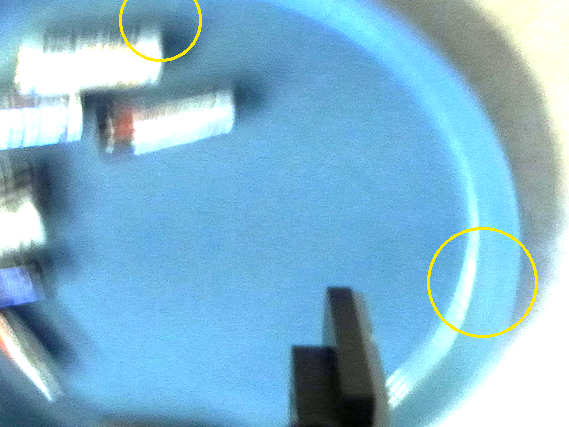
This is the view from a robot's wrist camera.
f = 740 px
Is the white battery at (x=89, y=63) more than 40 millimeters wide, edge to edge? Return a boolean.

False

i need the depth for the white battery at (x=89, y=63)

About 240 millimeters

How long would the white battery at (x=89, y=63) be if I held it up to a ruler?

About 48 millimeters

